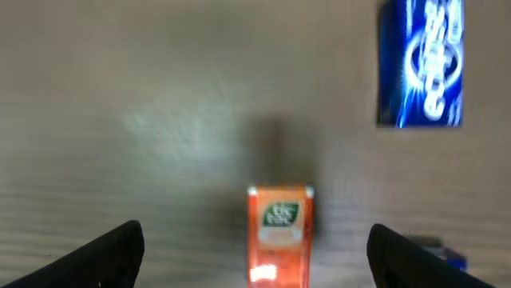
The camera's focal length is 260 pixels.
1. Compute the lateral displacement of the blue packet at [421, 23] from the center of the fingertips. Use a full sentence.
To be in line with the blue packet at [421, 23], the fingertips should slide 3.4 in right.
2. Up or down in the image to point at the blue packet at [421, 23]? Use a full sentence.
From the wrist cam's viewpoint, getting the tool on the blue packet at [421, 23] means going up.
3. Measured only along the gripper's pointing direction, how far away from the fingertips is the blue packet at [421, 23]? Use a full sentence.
For the fingertips to be even with the blue packet at [421, 23], the arm must advance 3.5 in.
